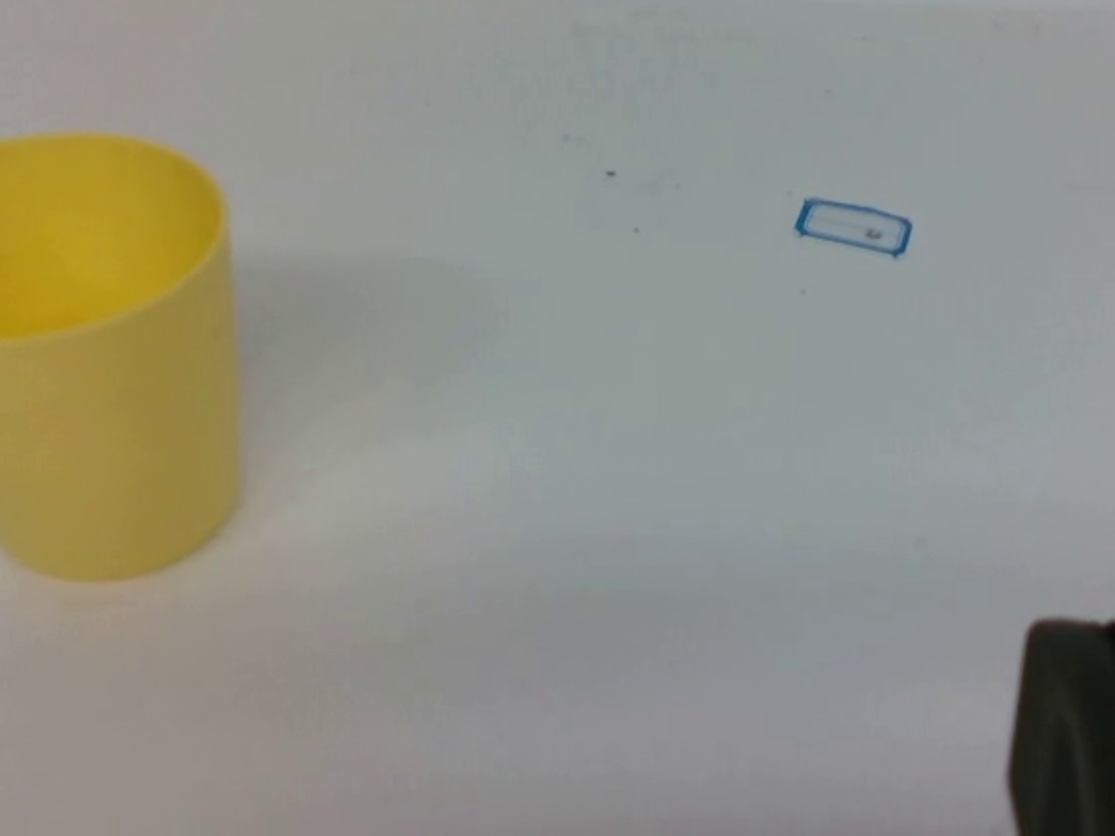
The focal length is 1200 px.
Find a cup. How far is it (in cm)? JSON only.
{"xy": [126, 353], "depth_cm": 24.1}
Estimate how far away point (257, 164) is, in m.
0.392
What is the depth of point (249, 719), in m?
0.252
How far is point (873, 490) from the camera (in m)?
0.308
